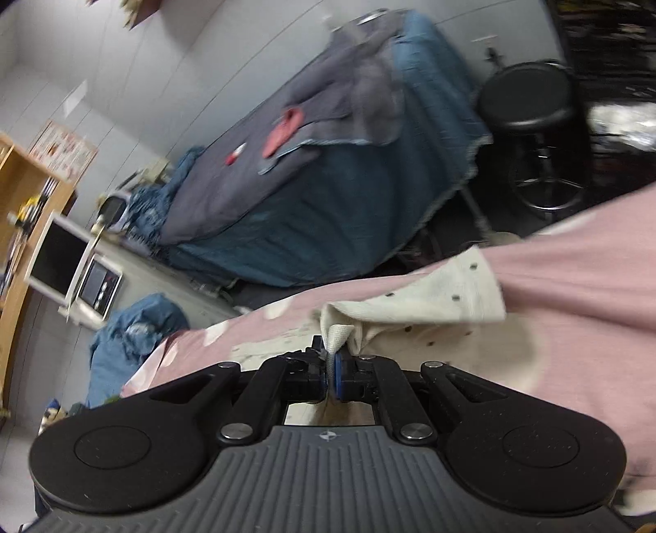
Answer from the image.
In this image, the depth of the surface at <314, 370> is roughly 10.0 cm.
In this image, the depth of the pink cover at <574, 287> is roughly 14.9 cm.
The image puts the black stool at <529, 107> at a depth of 51.5 cm.
